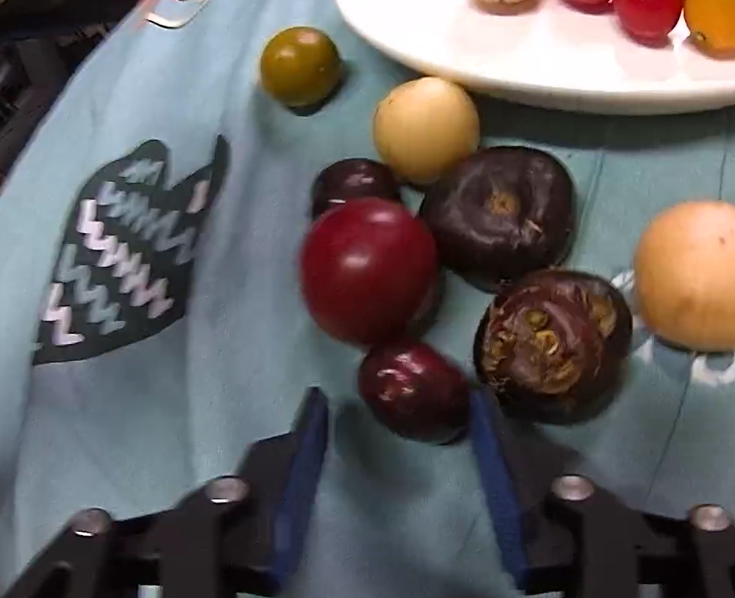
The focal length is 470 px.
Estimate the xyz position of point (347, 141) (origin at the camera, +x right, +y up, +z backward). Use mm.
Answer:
(-9, 66, -191)

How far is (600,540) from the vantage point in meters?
0.061

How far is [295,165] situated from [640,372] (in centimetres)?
15.5

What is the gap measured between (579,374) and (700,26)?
0.145 metres

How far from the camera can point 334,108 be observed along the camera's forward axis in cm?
20.3

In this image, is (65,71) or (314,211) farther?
(65,71)

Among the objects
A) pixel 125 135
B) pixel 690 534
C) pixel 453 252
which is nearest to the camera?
pixel 690 534

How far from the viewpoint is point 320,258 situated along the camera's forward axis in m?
0.124

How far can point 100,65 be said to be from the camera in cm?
34.5

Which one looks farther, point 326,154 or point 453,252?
point 326,154

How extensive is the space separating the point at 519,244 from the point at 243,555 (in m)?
0.104

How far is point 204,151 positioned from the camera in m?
0.225

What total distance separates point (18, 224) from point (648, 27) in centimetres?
41.8

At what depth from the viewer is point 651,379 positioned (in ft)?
0.377

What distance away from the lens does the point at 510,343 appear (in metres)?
0.117

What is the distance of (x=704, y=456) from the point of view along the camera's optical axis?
10.0cm

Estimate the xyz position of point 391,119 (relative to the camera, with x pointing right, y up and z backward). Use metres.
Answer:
(0.007, 0.058, -0.147)

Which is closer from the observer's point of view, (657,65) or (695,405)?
(695,405)

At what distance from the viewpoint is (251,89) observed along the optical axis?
0.228 meters

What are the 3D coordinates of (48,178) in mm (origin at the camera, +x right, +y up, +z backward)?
(-251, 90, -298)

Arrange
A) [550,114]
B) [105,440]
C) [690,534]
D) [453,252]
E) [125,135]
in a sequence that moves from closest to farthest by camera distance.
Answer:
[690,534] → [453,252] → [550,114] → [105,440] → [125,135]

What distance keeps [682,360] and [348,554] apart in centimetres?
11.2

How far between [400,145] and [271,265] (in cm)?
6.8
